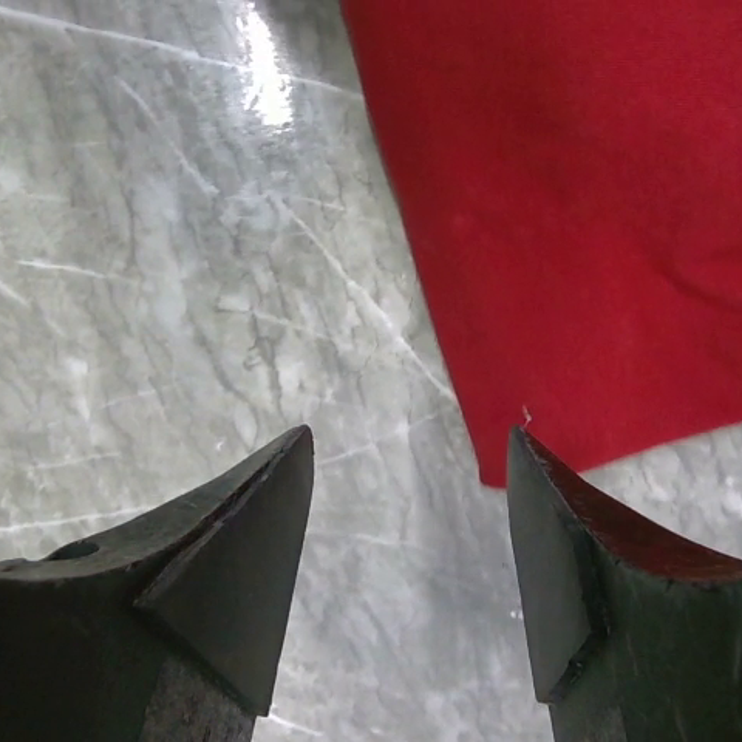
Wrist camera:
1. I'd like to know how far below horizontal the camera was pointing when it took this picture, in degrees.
73
